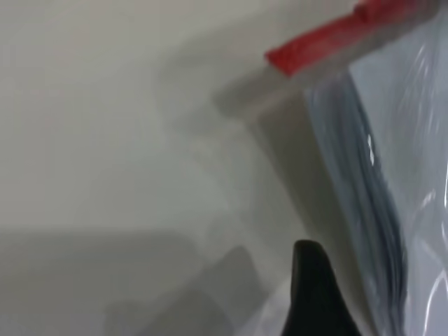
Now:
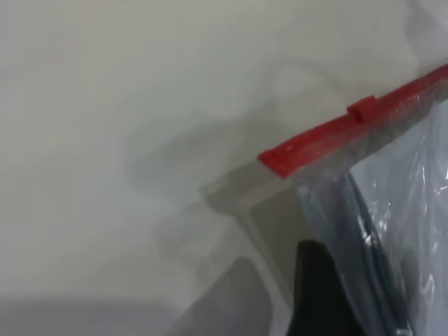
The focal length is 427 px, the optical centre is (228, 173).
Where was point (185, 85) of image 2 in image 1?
out of view
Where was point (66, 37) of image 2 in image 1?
out of view
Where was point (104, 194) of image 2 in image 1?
[138, 85]
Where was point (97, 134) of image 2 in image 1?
[132, 30]
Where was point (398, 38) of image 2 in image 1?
out of view
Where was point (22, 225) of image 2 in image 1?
[69, 104]
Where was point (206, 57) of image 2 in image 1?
out of view
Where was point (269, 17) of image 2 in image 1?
out of view
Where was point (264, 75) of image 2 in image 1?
out of view
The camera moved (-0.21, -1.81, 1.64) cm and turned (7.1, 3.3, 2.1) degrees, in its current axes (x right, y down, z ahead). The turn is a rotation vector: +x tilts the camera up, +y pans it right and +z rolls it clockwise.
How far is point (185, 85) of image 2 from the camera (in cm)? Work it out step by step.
In image 1: out of view, so can't triangulate
Depth: about 16.8 cm
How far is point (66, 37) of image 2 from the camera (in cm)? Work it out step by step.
In image 1: out of view, so can't triangulate
Depth: about 15.3 cm
